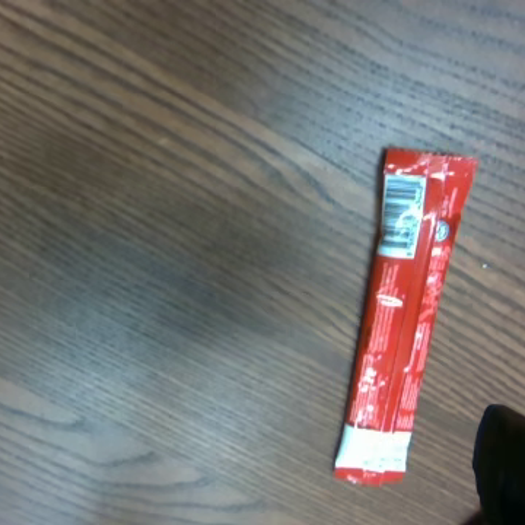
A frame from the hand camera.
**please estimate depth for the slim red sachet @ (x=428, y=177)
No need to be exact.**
7 inches.

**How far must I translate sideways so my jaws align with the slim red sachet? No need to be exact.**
Right: 3 inches.

